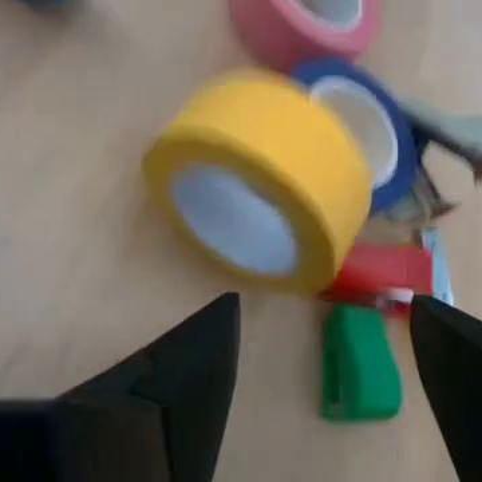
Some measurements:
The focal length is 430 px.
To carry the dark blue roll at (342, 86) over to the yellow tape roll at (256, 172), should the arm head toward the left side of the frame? Yes.
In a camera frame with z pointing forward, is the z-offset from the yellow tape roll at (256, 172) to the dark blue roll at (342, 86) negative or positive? Positive.
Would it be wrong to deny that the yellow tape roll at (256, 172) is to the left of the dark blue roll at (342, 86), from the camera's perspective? Yes.
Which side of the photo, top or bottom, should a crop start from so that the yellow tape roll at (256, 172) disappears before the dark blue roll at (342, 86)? Bottom.
